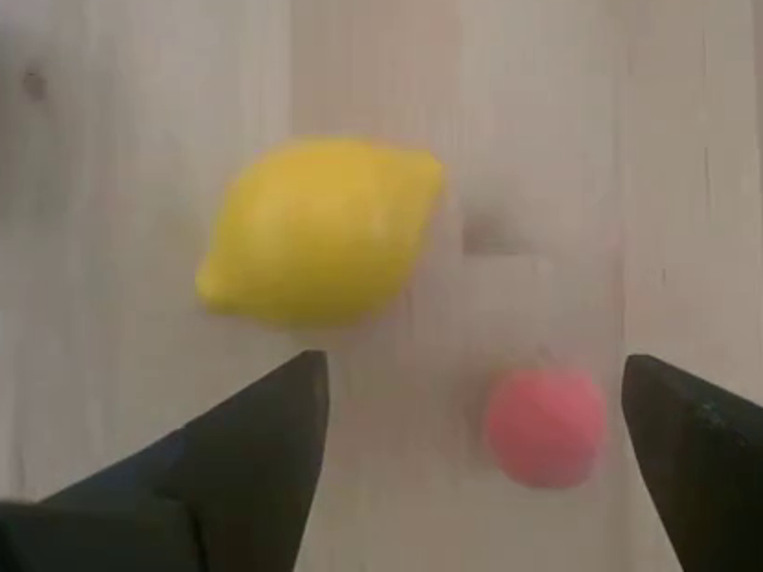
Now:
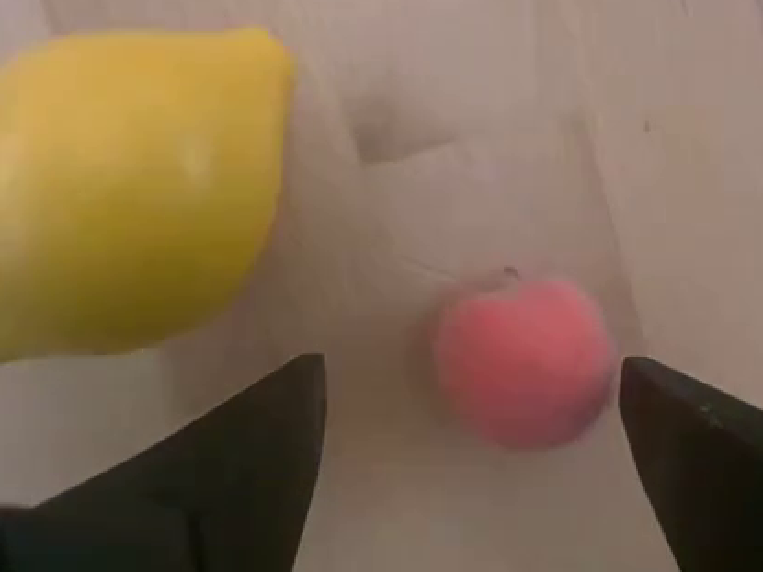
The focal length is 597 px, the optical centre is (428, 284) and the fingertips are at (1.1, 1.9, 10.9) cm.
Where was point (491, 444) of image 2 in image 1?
[513, 477]
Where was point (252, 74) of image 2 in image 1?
[417, 180]
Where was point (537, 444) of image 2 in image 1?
[547, 483]
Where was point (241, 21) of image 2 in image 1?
[415, 145]
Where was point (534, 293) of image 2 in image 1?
[560, 370]
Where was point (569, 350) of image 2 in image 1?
[583, 419]
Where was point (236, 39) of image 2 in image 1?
[412, 156]
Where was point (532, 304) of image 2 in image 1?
[561, 381]
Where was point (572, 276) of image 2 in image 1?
[589, 367]
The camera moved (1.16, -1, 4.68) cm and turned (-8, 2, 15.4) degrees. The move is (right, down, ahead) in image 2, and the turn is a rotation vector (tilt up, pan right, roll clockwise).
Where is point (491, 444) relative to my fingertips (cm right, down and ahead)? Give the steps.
Match in image 1: (513, 477)
Lens distortion: small
With the camera's turn undone = (513, 477) rotated by (8, -2, -15.4) degrees = (525, 363)
Parallax in y = 363 - 444 = -81 px
Pixels from centre = 363 - 284 = 79 px
Depth = (focal length × move down - pixels from centre × move ahead) / parallax = (597 × (-1) - 79 × 4.68) / (-81) = (-597 - 369.72) / (-81) = -966.72 / (-81) = 11.9 cm
Right of the camera = (x - centre x) × depth / focal length = (491 - 428) × 11.9 / 597 = 1.3 cm
Down from the camera = (y - centre y) × depth / focal length = (444 - 284) × 11.9 / 597 = 3.2 cm
Offset = (right, down, depth) - fingertips = (1.3, 3.2, 11.9) - (1.1, 1.9, 10.9) = (0.2, 1.3, 1.0) cm
Between the fingers? maybe
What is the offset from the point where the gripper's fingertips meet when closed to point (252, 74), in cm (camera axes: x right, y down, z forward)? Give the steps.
Match in image 1: (417, 180)
Lens distortion: small
With the camera's turn undone = (417, 180) rotated by (8, -2, -15.4) degrees = (356, 102)
Parallax in x = 356 - 252 = 104 px
Pixels from centre = 356 - 428 = -72 px
Depth = (focal length × move right - pixels from centre × move ahead) / parallax = (597 × 1.16 - (-72) × 4.68) / 104 = (692.52 - (-336.96)) / 104 = 1029.48 / 104 = 9.9 cm
Right of the camera = (x - centre x) × depth / focal length = (252 - 428) × 9.9 / 597 = -2.9 cm
Down from the camera = (y - centre y) × depth / focal length = (74 - 284) × 9.9 / 597 = -3.5 cm
Offset = (right, down, depth) - fingertips = (-2.9, -3.5, 9.9) - (1.1, 1.9, 10.9) = (-4.0, -5.4, -1.0) cm
Between the fingers? no
